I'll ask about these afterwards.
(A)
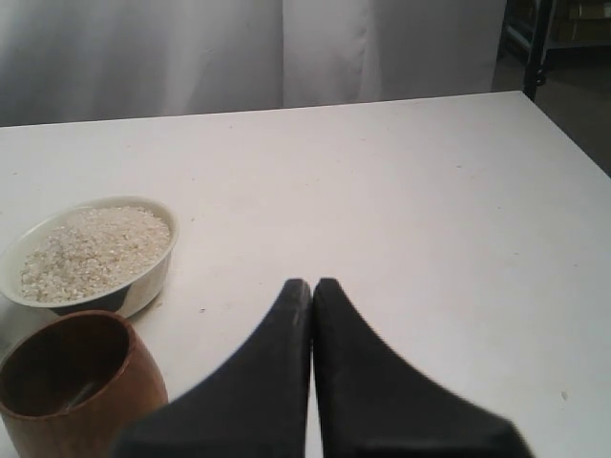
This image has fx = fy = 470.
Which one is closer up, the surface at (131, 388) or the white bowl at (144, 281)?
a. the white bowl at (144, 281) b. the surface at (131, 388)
b
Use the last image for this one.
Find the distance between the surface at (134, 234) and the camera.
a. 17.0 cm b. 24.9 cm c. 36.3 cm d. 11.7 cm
c
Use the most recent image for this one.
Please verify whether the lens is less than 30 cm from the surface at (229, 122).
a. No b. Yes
a
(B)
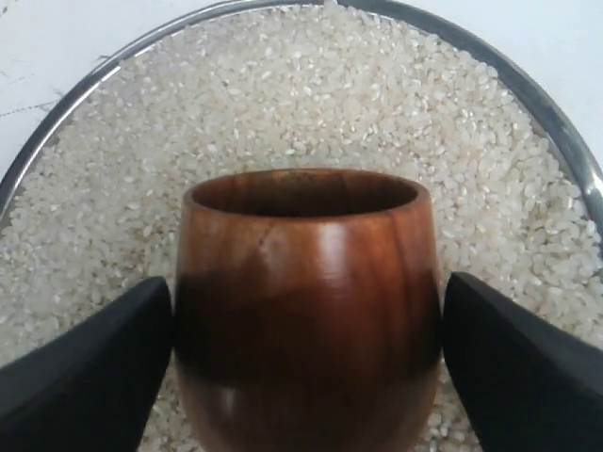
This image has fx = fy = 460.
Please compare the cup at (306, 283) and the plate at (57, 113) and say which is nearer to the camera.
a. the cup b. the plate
a
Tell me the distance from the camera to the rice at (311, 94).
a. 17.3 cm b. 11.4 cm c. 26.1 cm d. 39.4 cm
a
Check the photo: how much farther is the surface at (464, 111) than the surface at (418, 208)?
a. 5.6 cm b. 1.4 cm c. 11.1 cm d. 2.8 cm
a
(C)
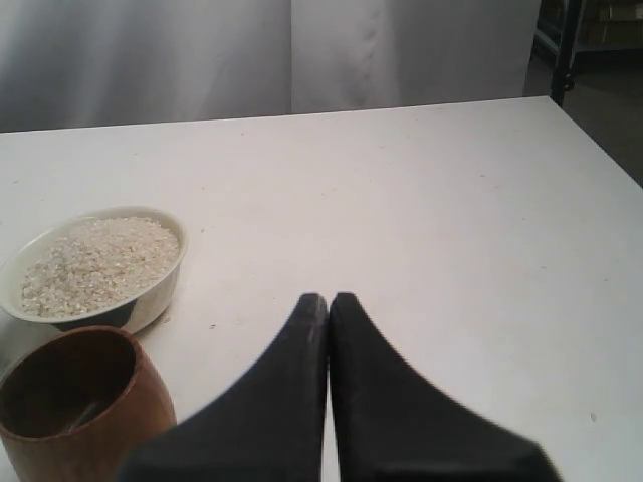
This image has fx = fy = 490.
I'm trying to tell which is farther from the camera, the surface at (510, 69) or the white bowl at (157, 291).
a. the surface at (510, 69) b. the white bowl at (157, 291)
a
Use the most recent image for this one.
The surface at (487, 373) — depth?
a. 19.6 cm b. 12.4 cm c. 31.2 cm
c
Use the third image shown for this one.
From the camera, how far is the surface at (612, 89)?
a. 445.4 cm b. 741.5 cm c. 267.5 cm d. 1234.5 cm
c
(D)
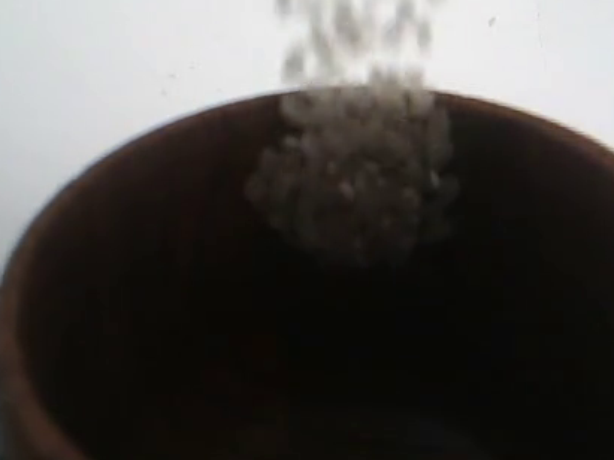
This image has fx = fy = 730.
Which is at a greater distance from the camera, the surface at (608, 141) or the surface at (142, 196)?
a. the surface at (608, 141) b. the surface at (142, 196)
a
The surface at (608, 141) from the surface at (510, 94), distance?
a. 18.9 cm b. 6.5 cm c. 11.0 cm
b
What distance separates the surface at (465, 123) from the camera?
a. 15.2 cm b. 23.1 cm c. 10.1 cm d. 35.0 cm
c
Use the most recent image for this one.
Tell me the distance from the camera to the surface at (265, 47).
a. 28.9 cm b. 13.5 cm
a
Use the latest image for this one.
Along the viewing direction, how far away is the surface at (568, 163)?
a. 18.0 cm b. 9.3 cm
b
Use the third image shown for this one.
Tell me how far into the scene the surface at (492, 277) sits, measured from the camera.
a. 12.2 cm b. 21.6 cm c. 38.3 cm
c
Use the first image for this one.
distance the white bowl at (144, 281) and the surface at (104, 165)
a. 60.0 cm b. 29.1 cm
b
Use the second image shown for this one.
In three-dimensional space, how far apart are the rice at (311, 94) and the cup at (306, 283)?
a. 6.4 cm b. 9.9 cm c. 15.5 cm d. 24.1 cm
b
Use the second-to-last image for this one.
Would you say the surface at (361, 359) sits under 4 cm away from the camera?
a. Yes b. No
b
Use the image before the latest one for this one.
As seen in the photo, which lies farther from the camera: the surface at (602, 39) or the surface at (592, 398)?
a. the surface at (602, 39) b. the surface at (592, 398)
a
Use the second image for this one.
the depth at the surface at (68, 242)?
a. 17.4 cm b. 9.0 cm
a
